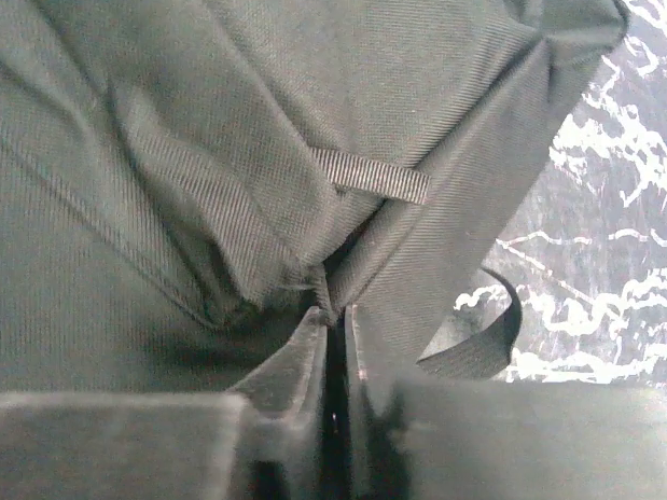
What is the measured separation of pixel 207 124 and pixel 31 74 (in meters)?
0.046

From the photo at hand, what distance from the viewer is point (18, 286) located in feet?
0.416

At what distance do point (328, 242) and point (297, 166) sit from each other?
0.026 meters

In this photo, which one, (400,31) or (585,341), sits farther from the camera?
(585,341)

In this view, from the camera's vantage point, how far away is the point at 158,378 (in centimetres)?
14.2

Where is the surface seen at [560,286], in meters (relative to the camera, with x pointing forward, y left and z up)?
(0.319, -0.158, -0.025)

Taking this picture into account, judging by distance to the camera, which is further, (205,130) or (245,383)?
(205,130)

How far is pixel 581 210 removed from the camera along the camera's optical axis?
1.122ft

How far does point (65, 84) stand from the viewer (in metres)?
0.127

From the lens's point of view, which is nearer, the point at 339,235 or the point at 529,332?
the point at 339,235

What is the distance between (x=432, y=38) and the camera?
0.166 metres

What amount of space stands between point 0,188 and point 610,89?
43.1cm

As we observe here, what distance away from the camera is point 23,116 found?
125 millimetres

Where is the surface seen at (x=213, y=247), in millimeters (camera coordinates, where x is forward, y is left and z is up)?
(137, 35, 1)

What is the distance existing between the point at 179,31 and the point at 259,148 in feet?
0.120

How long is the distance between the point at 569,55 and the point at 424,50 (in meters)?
0.076

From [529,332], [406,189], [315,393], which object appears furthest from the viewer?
[529,332]

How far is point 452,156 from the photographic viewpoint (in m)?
0.166

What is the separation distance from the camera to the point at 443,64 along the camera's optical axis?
0.167m

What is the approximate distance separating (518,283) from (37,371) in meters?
0.265

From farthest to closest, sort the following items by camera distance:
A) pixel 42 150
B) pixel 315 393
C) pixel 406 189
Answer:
pixel 406 189 > pixel 42 150 > pixel 315 393

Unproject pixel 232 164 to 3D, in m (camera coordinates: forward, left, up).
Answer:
(0.136, 0.029, 0.025)

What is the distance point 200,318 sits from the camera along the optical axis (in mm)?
144
